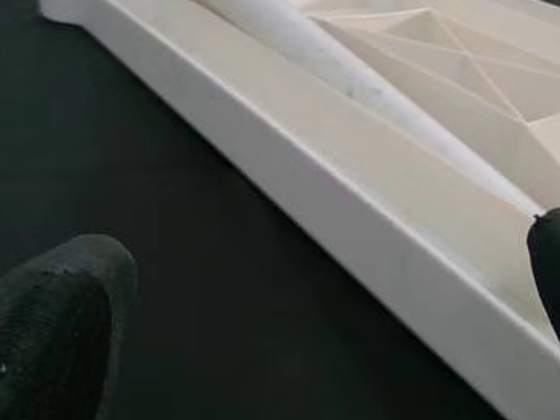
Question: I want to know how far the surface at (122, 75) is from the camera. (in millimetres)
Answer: 398 mm

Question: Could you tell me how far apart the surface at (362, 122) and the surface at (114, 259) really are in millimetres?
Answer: 198 mm

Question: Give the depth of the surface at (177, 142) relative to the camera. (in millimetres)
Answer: 329 mm

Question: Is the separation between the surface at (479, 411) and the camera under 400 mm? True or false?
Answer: true

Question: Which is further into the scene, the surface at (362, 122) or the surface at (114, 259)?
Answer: the surface at (362, 122)

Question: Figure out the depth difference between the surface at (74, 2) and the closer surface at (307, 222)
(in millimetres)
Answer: 173 mm

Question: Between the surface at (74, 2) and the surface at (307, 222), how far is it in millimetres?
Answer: 271 mm

